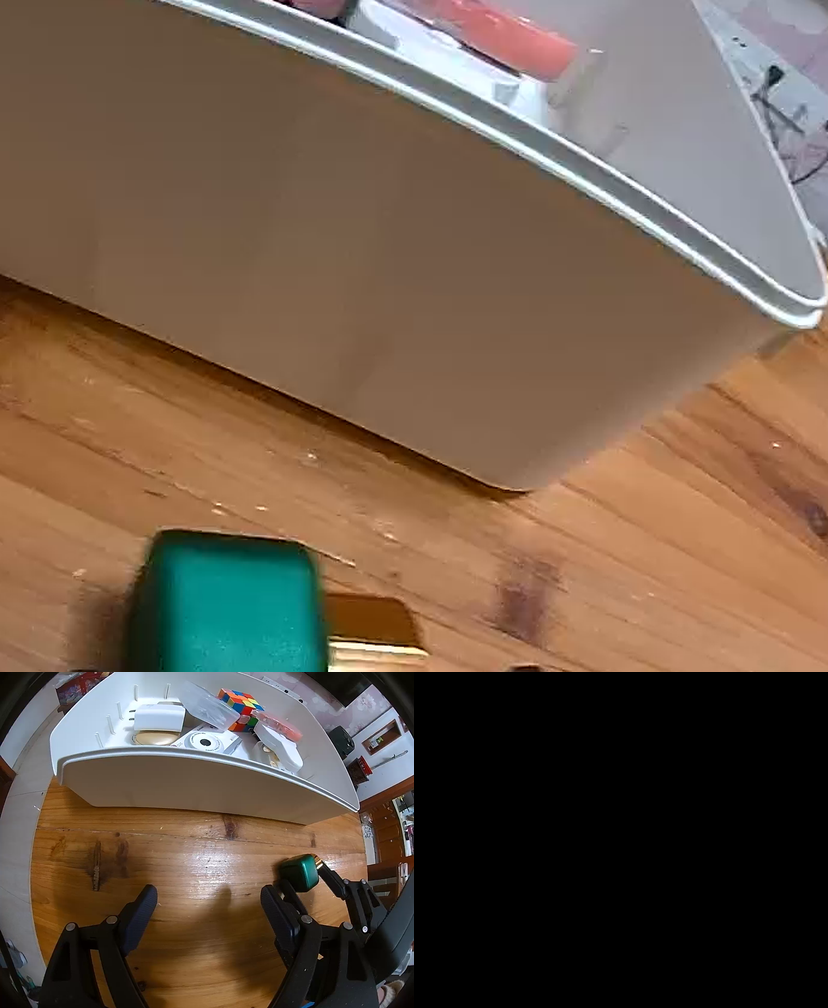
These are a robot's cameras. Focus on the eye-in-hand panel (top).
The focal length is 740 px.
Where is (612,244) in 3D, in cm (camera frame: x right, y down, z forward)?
(2.9, -1.4, 10.7)

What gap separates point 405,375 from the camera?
5.55 inches

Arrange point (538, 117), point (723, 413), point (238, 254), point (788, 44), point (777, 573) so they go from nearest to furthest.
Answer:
point (238, 254) → point (777, 573) → point (723, 413) → point (538, 117) → point (788, 44)

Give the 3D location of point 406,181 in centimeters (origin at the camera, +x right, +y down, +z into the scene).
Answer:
(-0.1, -2.3, 10.8)

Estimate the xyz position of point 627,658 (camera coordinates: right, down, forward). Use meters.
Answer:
(0.052, 0.073, 0.157)

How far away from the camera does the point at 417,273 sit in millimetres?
121

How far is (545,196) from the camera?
0.341 ft

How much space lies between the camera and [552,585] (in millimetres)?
160

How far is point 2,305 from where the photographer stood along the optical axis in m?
0.14

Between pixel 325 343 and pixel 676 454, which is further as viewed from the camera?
pixel 676 454

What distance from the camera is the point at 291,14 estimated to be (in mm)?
93

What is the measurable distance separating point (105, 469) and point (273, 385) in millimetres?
39

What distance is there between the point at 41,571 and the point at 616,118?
236mm

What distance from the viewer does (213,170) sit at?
0.11 m

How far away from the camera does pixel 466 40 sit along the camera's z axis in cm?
20.1

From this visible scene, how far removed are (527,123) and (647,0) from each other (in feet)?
0.74

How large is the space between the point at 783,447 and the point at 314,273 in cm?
19.7

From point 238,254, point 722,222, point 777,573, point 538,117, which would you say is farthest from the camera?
point 538,117

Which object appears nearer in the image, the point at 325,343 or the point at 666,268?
the point at 666,268

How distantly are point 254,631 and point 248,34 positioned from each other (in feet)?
0.26

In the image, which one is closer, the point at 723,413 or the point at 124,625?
the point at 124,625

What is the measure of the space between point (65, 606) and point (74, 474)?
0.087 feet

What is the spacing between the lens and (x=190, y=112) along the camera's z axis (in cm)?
10.5
